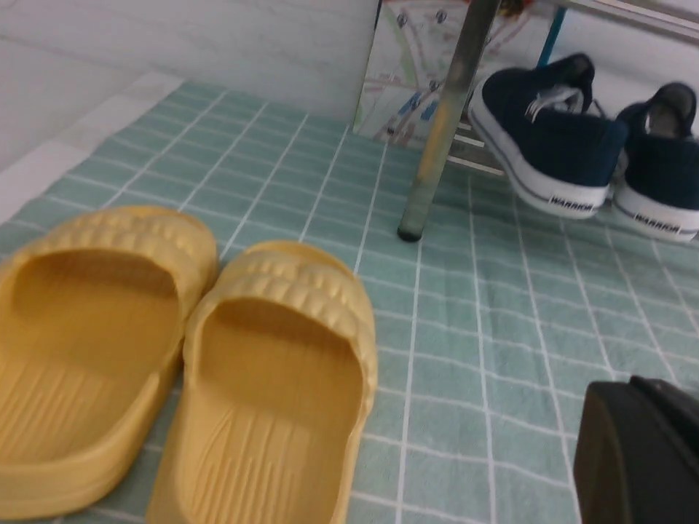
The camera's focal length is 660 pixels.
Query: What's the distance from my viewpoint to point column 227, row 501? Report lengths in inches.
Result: About 11.4in.
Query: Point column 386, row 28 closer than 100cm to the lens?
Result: Yes.
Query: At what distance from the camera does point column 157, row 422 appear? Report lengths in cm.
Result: About 33.6cm.
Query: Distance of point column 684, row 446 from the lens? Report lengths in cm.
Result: About 9.3cm.
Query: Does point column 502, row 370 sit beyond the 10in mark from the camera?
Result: Yes.
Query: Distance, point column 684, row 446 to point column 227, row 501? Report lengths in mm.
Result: About 235mm.
